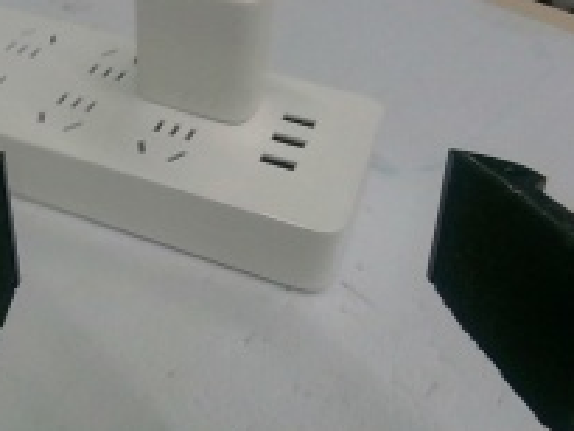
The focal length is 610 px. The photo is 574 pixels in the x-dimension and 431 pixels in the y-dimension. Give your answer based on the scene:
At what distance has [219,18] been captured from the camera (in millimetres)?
205

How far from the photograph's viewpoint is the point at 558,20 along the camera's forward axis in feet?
1.384

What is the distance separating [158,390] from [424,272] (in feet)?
0.352

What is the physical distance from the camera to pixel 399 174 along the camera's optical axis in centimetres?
27.3

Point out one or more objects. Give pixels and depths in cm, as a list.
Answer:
- strip (102, 141): 21.2 cm

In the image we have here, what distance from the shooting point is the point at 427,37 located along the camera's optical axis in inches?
14.66

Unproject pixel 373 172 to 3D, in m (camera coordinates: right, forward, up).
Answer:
(0.036, 0.271, 0.018)

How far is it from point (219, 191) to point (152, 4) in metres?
0.070

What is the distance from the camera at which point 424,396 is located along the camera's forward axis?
19.4cm

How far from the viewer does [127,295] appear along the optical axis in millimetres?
200

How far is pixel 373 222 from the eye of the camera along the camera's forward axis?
0.814ft

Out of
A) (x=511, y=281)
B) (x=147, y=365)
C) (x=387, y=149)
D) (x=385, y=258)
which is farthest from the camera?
(x=387, y=149)

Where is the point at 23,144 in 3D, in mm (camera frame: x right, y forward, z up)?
(-95, 207, 26)

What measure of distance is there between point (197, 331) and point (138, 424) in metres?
0.037

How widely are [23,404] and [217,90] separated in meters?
0.127

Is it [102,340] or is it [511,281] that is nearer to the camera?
[511,281]

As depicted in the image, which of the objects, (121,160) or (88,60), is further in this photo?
(88,60)

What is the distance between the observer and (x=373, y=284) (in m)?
0.224
